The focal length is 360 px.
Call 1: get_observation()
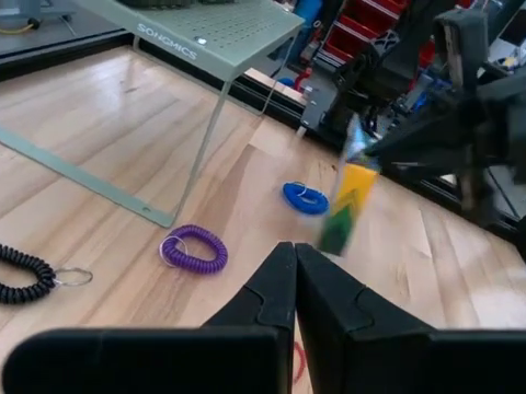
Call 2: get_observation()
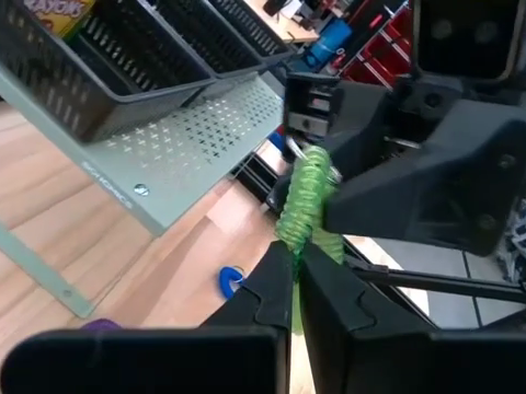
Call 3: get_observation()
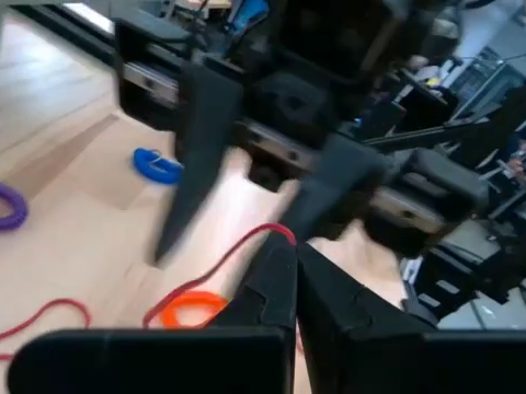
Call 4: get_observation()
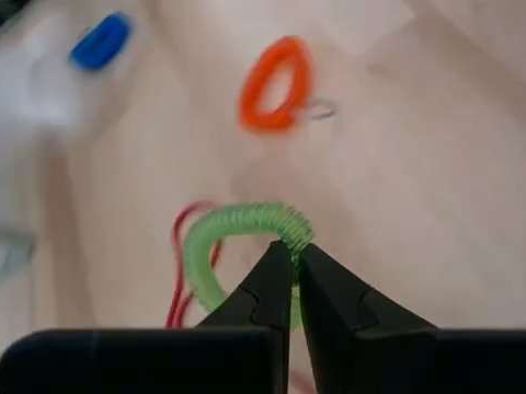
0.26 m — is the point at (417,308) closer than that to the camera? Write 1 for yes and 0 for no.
1

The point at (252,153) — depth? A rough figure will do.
Approximately 0.20 m.

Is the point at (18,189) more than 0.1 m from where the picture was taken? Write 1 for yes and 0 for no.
1

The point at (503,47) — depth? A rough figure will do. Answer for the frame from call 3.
Approximately 3.85 m.

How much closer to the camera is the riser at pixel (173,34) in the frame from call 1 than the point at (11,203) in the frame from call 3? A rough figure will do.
0.06 m.

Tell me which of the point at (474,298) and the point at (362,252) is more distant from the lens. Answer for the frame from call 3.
The point at (474,298).

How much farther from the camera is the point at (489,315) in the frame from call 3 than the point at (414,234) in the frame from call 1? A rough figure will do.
2.18 m.

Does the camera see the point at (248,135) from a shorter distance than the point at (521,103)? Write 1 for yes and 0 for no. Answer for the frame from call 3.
1

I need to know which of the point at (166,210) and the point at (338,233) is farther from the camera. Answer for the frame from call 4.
The point at (166,210).

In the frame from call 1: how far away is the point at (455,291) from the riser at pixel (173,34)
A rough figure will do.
Approximately 0.40 m.

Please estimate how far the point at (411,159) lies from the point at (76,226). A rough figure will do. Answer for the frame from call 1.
Approximately 0.28 m.

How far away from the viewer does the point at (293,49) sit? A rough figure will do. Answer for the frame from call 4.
Approximately 0.21 m.

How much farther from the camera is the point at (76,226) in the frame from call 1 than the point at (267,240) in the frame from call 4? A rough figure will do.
0.09 m.

